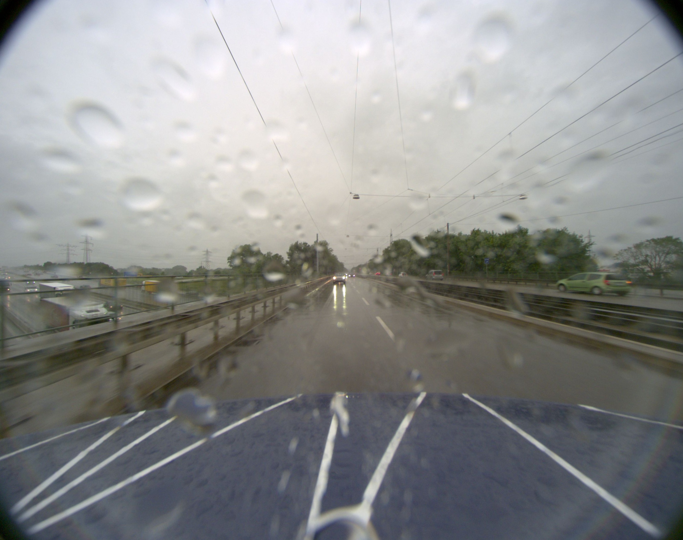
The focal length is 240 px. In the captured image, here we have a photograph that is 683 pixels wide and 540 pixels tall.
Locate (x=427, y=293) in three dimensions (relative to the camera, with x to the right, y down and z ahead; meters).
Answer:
(5.75, 1.38, 16.30)

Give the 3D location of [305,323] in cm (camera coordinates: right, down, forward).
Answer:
(-121, 164, 782)

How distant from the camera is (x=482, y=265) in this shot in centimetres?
4634

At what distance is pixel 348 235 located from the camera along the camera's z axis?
48146 mm

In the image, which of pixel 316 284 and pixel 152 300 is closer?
pixel 152 300

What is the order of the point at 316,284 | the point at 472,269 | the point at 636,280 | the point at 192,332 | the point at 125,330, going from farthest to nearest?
1. the point at 472,269
2. the point at 316,284
3. the point at 636,280
4. the point at 125,330
5. the point at 192,332

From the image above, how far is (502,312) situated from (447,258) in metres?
49.8

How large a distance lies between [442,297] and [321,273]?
203 feet

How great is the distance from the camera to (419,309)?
9.97 metres

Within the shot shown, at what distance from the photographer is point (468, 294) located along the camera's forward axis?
546 inches

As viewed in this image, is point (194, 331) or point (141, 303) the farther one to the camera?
point (141, 303)

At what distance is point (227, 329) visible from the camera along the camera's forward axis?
674cm

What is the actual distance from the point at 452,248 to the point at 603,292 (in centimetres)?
4060

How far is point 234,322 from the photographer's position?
25.1 ft

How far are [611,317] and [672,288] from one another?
13.1m

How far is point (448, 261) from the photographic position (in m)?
52.6

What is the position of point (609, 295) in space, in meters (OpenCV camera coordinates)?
(16.17, 1.40, 14.55)

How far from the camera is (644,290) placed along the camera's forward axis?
13.4 metres

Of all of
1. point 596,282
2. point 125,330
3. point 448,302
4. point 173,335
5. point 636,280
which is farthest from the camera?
point 596,282

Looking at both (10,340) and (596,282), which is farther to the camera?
(596,282)

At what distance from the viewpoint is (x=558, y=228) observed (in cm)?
5494

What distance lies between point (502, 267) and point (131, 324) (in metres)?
42.9

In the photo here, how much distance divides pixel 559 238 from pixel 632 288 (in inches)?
1932
